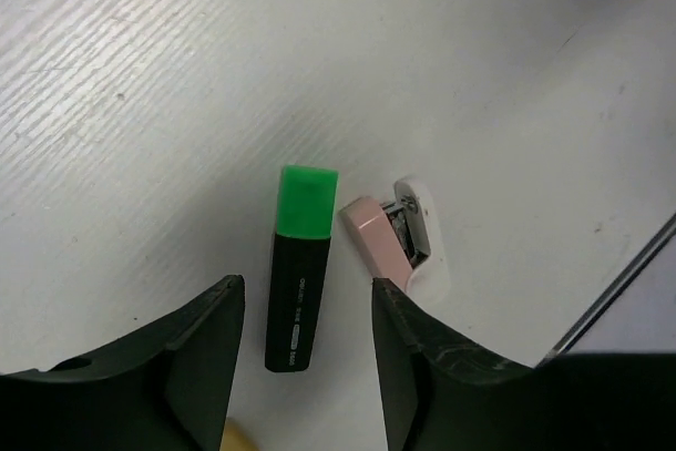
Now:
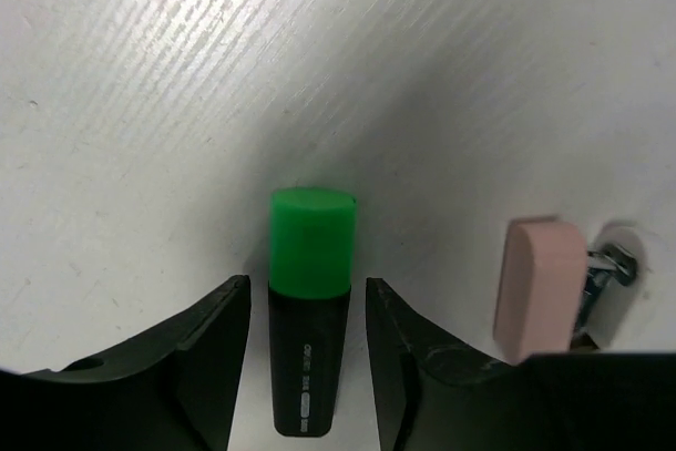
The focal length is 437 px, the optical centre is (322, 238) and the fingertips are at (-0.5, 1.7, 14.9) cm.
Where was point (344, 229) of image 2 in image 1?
[329, 188]
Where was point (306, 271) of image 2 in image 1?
[305, 217]
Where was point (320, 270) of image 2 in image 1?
[314, 216]
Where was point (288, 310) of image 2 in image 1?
[289, 248]
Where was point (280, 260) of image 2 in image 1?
[287, 210]
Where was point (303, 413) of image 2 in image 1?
[292, 346]
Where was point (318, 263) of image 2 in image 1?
[313, 211]
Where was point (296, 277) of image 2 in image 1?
[297, 223]
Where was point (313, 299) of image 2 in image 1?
[310, 239]
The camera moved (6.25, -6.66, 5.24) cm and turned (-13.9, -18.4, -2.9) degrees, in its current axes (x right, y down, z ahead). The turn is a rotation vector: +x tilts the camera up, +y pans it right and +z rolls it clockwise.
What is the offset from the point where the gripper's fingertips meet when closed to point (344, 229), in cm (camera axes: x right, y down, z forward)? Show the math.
Match in image 1: (329, 188)
Lens distortion: small
Corrected for the turn = (329, 188) rotated by (13.9, 18.4, 2.9) degrees = (487, 72)
Shift in y = 72 - 229 = -157 px
Pixels from centre = 72 - 238 = -166 px
Depth = (focal length × move down - pixels from centre × move ahead) / shift = (437 × (-6.66) - (-166) × 5.24) / (-157) = (-2910.42 - (-869.84)) / (-157) = -2040.58 / (-157) = 13.0 cm
Right of the camera = (x - centre x) × depth / focal length = (344 - 322) × 13.0 / 437 = 0.7 cm
Down from the camera = (y - centre y) × depth / focal length = (229 - 238) × 13.0 / 437 = -0.3 cm
Offset = (right, down, depth) - fingertips = (0.7, -0.3, 13.0) - (-0.5, 1.7, 14.9) = (1.2, -2.0, -1.9) cm
Between the fingers? no
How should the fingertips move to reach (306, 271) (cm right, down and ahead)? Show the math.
Match in image 1: (305, 217)
Lens distortion: small
Corrected for the turn = (305, 217) rotated by (13.9, 18.4, 2.9) degrees = (456, 106)
Shift in y = 106 - 271 = -165 px
Pixels from centre = 106 - 238 = -132 px
Depth = (focal length × move down - pixels from centre × move ahead) / shift = (437 × (-6.66) - (-132) × 5.24) / (-165) = (-2910.42 - (-691.68)) / (-165) = -2218.74 / (-165) = 13.4 cm
Right of the camera = (x - centre x) × depth / focal length = (306 - 322) × 13.4 / 437 = -0.5 cm
Down from the camera = (y - centre y) × depth / focal length = (271 - 238) × 13.4 / 437 = 1.0 cm
Offset = (right, down, depth) - fingertips = (-0.5, 1.0, 13.4) - (-0.5, 1.7, 14.9) = (0.0, -0.7, -1.5) cm
Between the fingers? maybe
